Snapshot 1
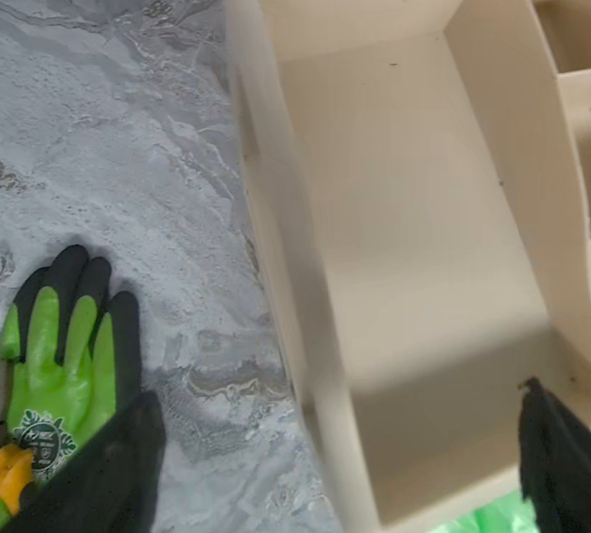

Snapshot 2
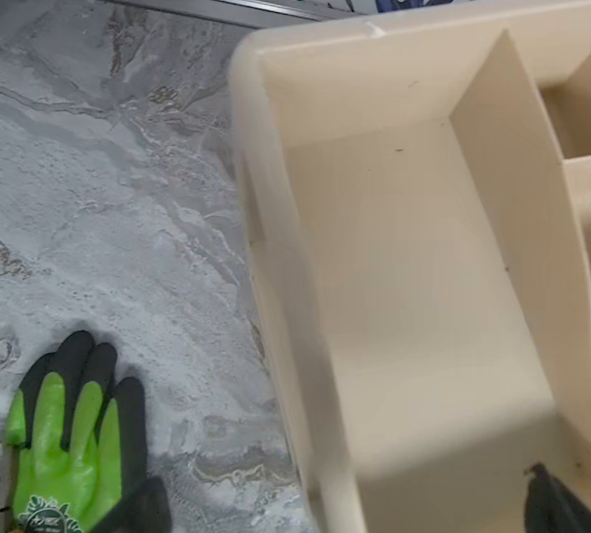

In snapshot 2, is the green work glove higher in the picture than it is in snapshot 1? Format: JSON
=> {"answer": "no"}
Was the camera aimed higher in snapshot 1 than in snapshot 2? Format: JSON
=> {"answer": "no"}
